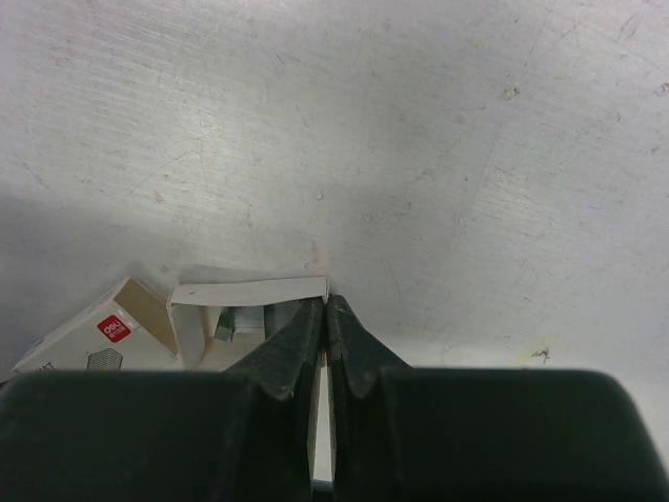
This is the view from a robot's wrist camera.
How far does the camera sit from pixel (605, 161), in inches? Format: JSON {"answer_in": 5}
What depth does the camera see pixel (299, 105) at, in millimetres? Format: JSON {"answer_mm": 116}
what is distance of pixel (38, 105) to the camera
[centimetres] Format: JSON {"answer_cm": 11}
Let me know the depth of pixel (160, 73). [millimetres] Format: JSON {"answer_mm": 111}
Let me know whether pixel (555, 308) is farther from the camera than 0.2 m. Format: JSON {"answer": false}
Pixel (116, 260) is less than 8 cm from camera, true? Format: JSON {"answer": false}
